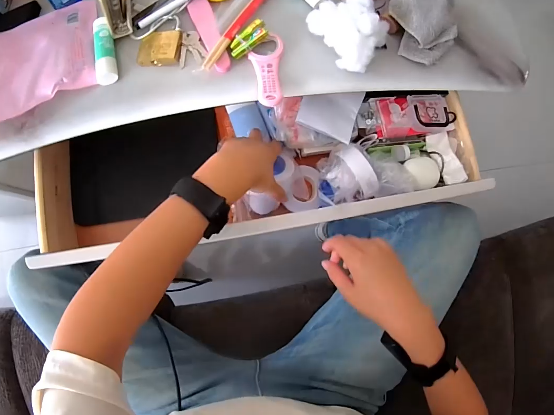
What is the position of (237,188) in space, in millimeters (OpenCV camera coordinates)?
(-37, -17, 305)

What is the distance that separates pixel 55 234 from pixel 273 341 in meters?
0.40

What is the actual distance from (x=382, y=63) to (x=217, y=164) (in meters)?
0.25

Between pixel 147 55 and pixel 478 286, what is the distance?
24.73 inches

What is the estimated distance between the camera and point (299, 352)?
446 millimetres

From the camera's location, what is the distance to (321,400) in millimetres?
376

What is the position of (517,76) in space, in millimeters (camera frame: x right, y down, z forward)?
(408, -220, 401)

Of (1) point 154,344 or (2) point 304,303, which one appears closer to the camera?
(1) point 154,344

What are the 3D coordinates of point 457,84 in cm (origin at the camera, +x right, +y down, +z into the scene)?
(25.6, -17.3, 38.2)

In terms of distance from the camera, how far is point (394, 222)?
56.1cm

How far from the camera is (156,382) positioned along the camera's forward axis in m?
0.38

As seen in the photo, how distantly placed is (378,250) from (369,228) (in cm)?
29.8

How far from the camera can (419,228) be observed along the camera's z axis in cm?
48.4

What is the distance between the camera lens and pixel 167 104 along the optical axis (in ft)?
1.13

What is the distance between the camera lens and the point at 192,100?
346mm

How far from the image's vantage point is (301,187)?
44.6 cm

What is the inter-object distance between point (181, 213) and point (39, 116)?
0.849ft

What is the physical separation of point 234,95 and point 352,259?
22.2 cm

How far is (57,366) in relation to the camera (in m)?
0.17
